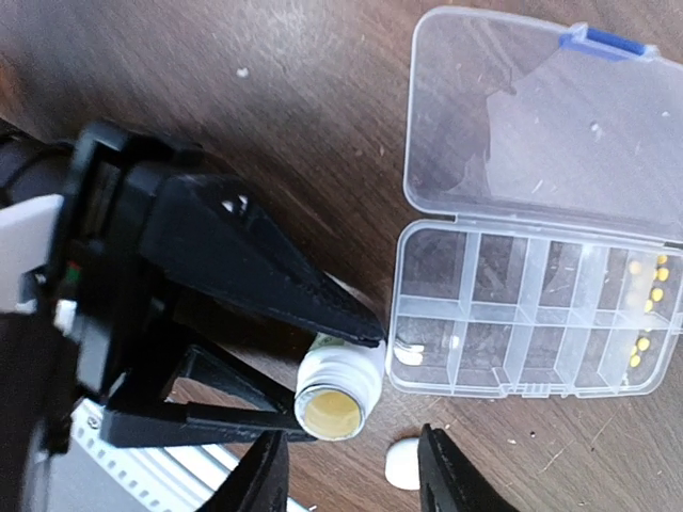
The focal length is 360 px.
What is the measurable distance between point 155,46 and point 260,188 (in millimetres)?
89

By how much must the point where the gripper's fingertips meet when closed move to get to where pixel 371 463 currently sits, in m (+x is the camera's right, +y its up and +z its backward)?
(0.011, -0.052, -0.070)

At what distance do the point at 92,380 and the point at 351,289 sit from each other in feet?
0.328

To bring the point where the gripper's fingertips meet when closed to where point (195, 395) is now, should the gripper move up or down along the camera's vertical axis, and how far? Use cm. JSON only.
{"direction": "down", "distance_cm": 2.0}

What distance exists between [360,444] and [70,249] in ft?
0.488

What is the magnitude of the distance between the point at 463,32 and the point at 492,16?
15 millimetres

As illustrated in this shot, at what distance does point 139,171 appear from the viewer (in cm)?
7.6

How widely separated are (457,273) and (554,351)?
0.168ft

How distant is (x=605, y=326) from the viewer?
11.7cm

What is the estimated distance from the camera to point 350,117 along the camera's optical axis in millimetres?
129

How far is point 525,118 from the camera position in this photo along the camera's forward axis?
0.389 ft

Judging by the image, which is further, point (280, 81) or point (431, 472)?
point (280, 81)

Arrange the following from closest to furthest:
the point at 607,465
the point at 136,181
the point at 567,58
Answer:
1. the point at 136,181
2. the point at 567,58
3. the point at 607,465

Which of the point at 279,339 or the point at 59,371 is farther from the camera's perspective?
the point at 279,339

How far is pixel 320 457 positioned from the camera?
0.543 feet

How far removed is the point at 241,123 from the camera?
13.5cm

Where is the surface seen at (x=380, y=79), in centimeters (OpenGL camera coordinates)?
(1.3, 6.5, -12.4)

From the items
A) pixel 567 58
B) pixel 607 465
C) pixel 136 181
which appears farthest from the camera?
pixel 607 465

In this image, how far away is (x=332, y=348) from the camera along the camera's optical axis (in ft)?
0.387

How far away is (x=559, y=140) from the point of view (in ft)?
0.387

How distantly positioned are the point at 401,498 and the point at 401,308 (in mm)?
117

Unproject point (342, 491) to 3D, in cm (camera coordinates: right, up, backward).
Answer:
(-0.3, -13.1, -17.0)

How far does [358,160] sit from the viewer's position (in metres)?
0.132

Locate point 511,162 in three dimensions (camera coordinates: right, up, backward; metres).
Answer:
(0.062, 0.034, -0.123)

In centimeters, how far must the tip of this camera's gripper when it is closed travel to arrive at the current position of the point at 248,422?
4.1

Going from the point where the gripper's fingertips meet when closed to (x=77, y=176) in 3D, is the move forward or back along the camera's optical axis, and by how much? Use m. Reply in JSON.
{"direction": "back", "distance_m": 0.017}

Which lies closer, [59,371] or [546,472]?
[59,371]
